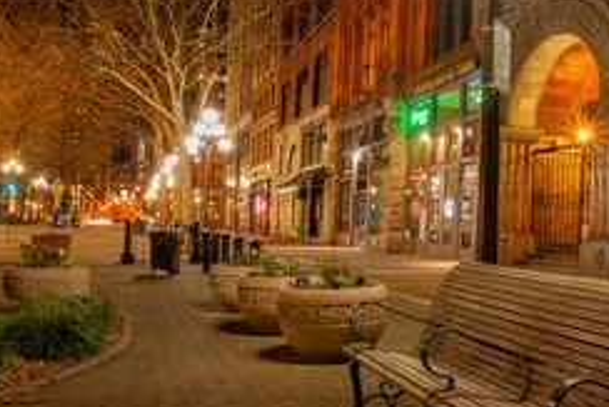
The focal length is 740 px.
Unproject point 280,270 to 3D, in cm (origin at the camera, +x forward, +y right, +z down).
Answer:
(944, -28, 85)

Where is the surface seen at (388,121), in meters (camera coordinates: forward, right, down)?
(27.43, 3.17, -3.06)

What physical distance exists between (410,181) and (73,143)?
38525mm

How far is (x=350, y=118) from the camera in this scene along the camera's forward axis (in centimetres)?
3207

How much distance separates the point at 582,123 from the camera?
1823cm

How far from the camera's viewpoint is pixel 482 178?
6819 millimetres

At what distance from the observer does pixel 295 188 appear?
1508 inches

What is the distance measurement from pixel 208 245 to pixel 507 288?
546 inches

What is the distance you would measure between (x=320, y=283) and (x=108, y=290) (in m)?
7.62

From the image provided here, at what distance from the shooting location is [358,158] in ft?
101

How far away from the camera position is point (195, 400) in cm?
608

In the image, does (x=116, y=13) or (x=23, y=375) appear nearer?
(x=23, y=375)

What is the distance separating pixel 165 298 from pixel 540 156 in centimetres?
1119

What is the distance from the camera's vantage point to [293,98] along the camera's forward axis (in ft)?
146

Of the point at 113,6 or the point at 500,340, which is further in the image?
the point at 113,6

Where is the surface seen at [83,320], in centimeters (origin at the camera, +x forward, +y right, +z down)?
(785, -224, 121)

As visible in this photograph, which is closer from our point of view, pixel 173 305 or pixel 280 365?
pixel 280 365

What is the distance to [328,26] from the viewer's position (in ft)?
121

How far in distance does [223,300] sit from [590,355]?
7.84 metres

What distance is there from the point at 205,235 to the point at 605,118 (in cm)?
971

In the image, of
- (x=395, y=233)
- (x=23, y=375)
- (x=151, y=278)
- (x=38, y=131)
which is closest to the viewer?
(x=23, y=375)

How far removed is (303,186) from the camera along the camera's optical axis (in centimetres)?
3771

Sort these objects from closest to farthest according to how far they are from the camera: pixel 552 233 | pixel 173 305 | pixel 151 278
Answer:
pixel 173 305 → pixel 151 278 → pixel 552 233
